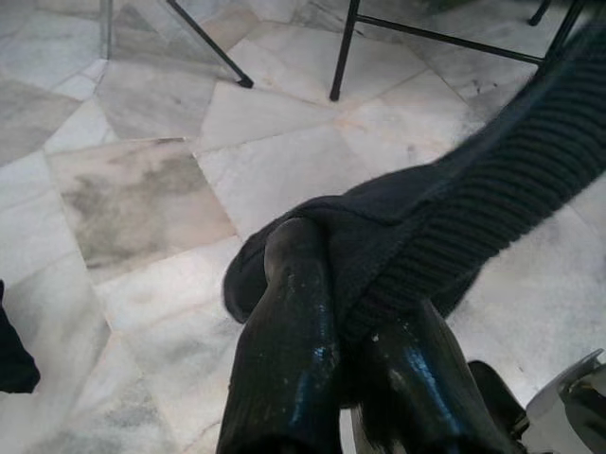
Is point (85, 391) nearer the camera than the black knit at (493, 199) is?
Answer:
no
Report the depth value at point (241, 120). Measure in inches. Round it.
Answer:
35 inches
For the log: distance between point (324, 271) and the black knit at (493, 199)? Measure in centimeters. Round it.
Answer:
4 centimeters
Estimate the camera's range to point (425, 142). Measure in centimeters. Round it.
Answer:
87 centimeters
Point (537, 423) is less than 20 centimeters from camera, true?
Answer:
no
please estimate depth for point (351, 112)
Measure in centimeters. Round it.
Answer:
90 centimeters
